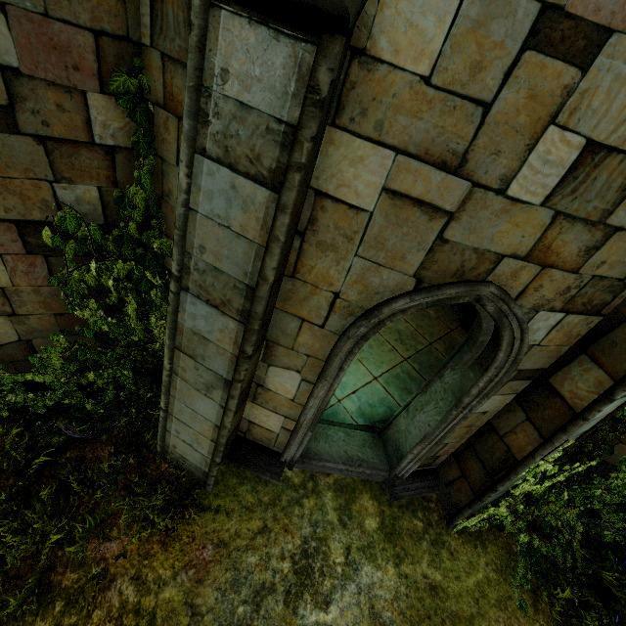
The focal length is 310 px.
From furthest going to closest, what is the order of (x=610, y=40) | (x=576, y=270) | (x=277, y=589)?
(x=277, y=589) → (x=576, y=270) → (x=610, y=40)

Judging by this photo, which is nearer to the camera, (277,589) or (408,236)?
(408,236)

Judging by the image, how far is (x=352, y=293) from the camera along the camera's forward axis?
9.70ft

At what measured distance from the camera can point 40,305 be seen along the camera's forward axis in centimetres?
397

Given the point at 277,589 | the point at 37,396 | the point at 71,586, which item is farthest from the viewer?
the point at 37,396

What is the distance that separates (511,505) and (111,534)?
5320mm

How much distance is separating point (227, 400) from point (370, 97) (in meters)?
2.94

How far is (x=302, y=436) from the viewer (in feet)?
14.8

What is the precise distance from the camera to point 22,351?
4297 millimetres

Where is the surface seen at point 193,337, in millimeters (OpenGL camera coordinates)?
(-1181, -246, -3084)

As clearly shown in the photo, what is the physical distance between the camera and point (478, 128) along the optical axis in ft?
6.59

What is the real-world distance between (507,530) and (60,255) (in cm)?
710

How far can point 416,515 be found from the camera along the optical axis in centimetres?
515

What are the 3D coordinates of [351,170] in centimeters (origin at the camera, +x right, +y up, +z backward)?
(29, 107, -235)

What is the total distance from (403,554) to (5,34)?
7.30m

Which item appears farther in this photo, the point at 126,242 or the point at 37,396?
the point at 37,396

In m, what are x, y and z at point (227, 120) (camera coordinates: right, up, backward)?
(-0.54, 1.20, -1.96)

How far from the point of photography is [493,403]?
4.14m

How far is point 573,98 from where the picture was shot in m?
1.86

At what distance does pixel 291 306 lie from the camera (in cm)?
323

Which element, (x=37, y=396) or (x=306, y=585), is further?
(x=37, y=396)

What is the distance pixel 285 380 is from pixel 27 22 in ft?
12.9

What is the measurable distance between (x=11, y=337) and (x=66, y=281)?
131 centimetres
